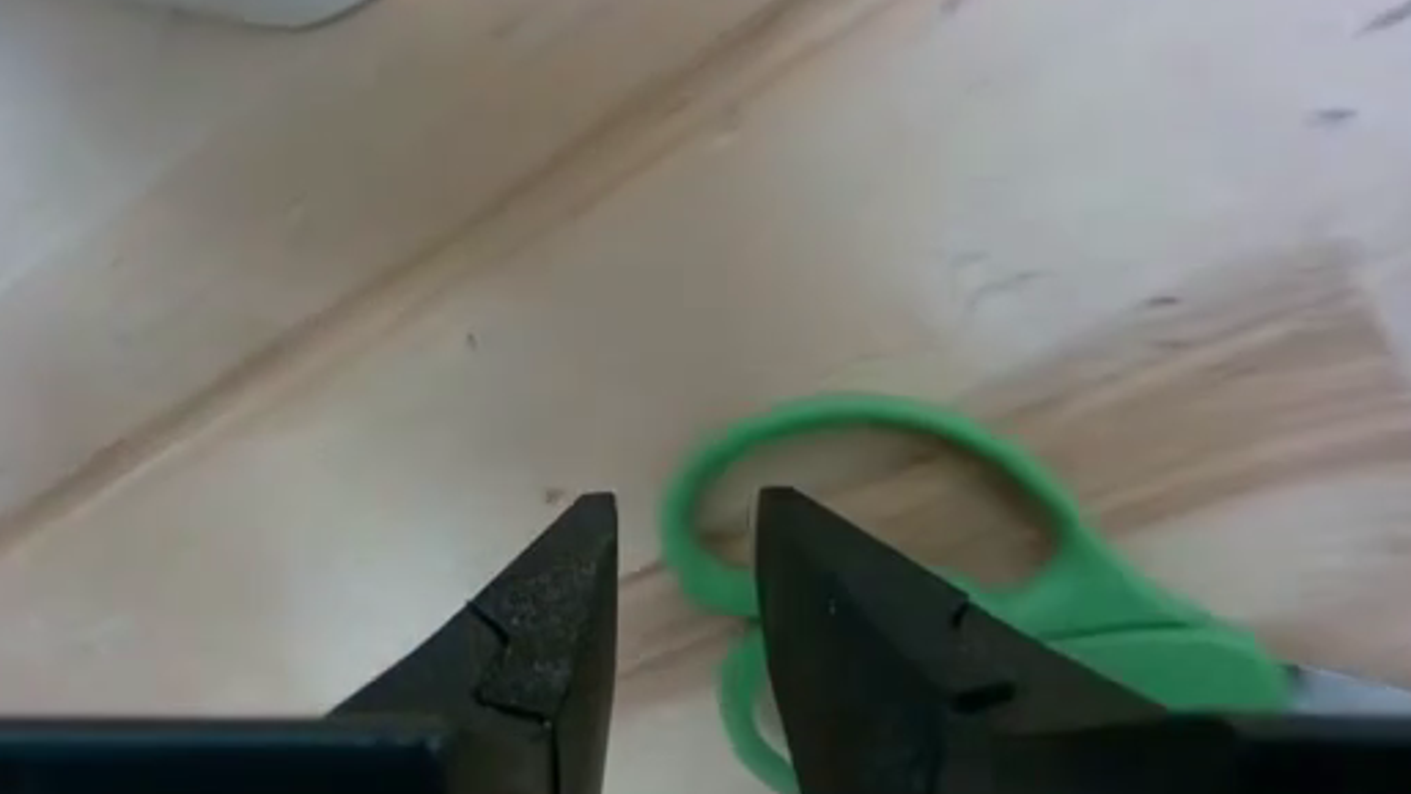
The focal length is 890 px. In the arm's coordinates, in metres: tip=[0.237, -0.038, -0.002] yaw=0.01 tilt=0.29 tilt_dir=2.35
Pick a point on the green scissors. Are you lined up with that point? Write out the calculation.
Green scissors: pixel (1093, 608)
Where the gripper would land: (697, 497)
Offset right in the image ≈ 0.051 m
Offset up in the image ≈ -0.012 m
Image right, in the arm's axes = (cos(yaw), sin(yaw)) = (cos(0.01), sin(0.01)) = (1.000, 0.010)
Image up, in the arm's axes = (-sin(yaw), cos(yaw)) = (-0.010, 1.000)
Move = offset right × image right + offset up × image up = 0.051 × (1.000, 0.010) + (-0.012) × (-0.010, 1.000) = (0.051, -0.011) m
Goal = tip + move = (0.237, -0.038) + (0.051, -0.011) = (0.288, -0.049) m
Length of the move = √(0.051² + (-0.011)²) = 0.052 m
Lined up (within 0.02 m)? 0.052 ≥ 0.02, so no
